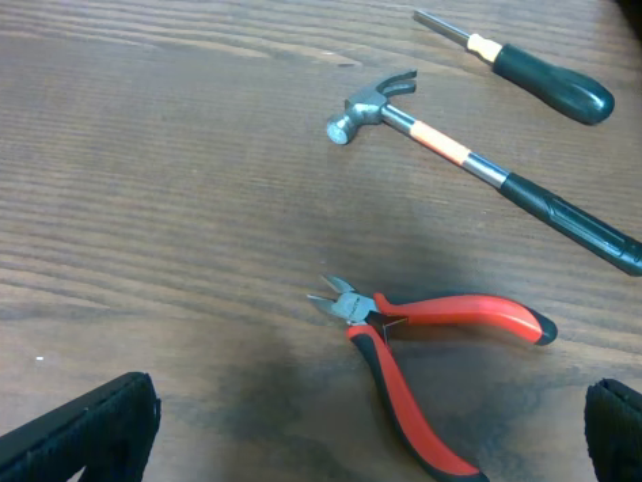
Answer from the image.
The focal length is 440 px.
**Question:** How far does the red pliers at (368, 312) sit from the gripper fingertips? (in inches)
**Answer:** Approximately 3.9 in.

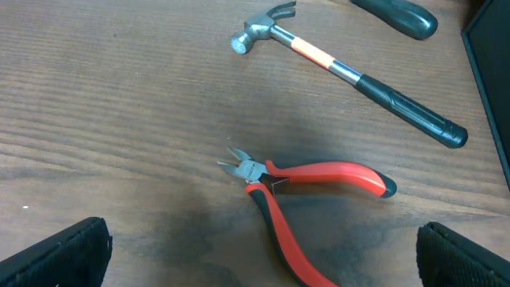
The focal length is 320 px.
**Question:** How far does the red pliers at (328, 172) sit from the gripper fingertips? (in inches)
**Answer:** Approximately 4.1 in.

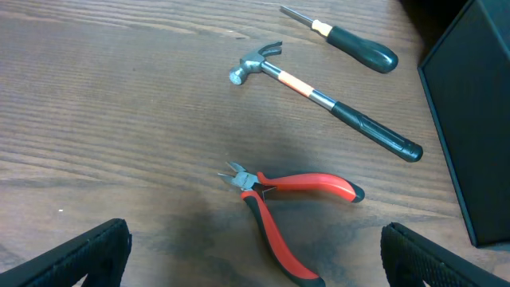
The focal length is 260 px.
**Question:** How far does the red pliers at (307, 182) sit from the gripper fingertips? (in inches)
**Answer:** Approximately 4.1 in.

